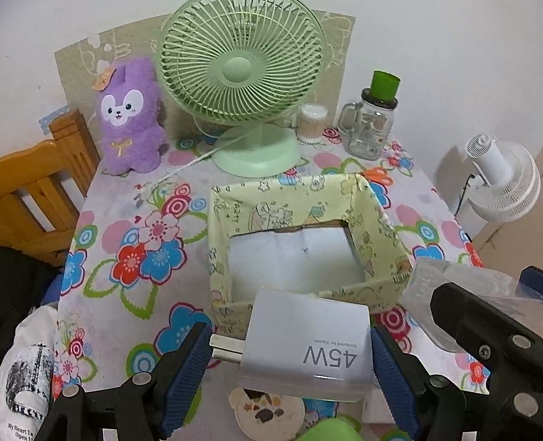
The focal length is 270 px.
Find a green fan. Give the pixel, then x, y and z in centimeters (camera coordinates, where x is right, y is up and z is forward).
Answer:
[242, 73], at (-3.6, 17.7, 27.9)

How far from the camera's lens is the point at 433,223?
415 mm

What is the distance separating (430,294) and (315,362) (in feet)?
0.198

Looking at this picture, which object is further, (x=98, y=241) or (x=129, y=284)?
(x=98, y=241)

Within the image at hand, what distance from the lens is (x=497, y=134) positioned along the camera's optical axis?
0.680 metres

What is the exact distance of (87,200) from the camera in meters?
0.427

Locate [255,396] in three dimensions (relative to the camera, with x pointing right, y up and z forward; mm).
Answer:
(-20, -182, 230)

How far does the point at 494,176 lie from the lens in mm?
561

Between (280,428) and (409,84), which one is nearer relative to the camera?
(280,428)

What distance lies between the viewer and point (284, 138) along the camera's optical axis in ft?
1.686

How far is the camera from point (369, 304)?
254 millimetres

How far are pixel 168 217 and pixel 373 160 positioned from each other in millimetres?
413

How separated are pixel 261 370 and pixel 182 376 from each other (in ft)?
0.107

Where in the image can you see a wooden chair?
(14, 202)

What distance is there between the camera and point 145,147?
437 mm

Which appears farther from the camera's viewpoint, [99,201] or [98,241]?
[99,201]

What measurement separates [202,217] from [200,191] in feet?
0.197

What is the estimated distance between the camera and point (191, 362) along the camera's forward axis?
0.265ft

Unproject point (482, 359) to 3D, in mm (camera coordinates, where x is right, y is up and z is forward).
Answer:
(66, -41, 54)

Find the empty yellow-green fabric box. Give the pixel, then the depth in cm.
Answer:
(242, 210), 32.7 cm
